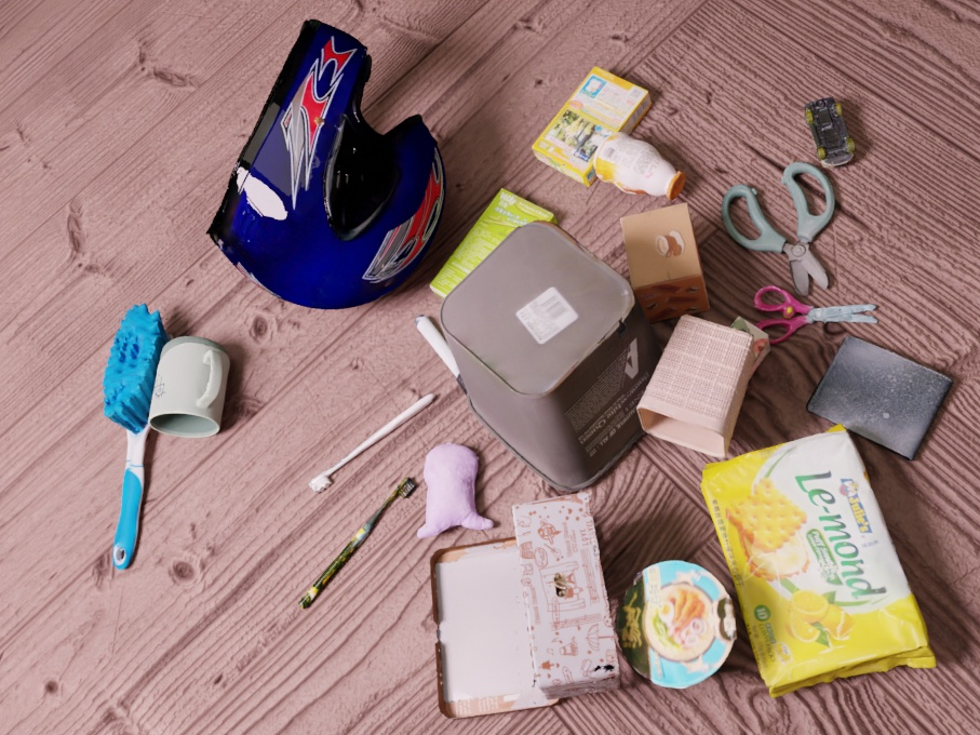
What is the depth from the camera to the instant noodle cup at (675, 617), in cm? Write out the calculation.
Edge pixels: (677, 560), (678, 689)
Physical size across the line of sight ~ 12.2 cm
Size in pixels = sqrt((678 - 677)**2 + (689 - 560)**2) = 129 px
Focal length ~ 990 px
Distance from the camera = focal length * physical size / size in pixels = 990 * 12.2 / 129 = 93.6 cm
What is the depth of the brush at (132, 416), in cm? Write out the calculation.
Edge pixels: (152, 310), (115, 569)
Physical size across the line of sight ~ 32.0 cm
Size in pixels = sqrt((152 - 115)**2 + (569 - 310)**2) = 262 px
Distance from the camera = focal length * physical size / size in pixels = 990 * 32.0 / 262 = 120.9 cm
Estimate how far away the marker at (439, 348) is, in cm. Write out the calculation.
Edge pixels: (415, 319), (463, 383)
Physical size across the line of sight ~ 9.6 cm
Size in pixels = sqrt((463 - 415)**2 + (383 - 319)**2) = 80 px
Distance from the camera = focal length * physical size / size in pixels = 990 * 9.6 / 80 = 118.8 cm
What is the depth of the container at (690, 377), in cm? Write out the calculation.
Edge pixels: (718, 324), (678, 445)
Physical size across the line of sight ~ 12.8 cm
Size in pixels = sqrt((718 - 678)**2 + (445 - 324)**2) = 127 px
Distance from the camera = focal length * physical size / size in pixels = 990 * 12.8 / 127 = 99.8 cm
